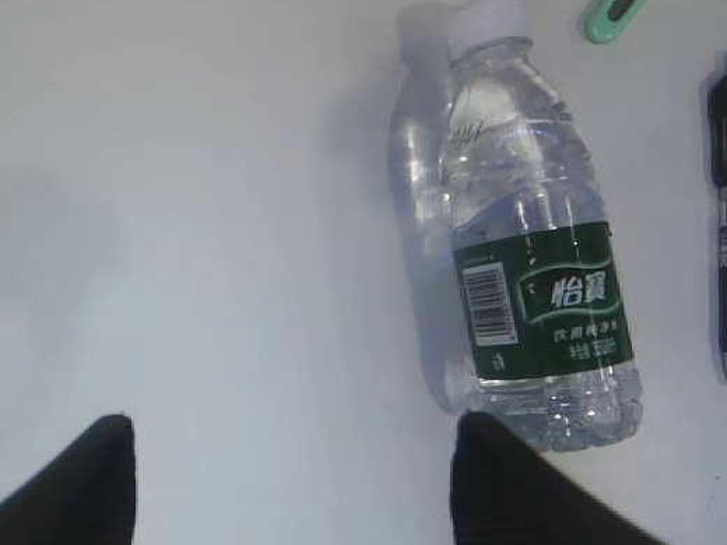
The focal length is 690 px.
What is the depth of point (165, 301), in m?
0.31
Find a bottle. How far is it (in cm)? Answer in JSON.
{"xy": [529, 228], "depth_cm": 25.8}
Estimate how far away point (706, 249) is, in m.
0.31
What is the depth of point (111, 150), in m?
0.32
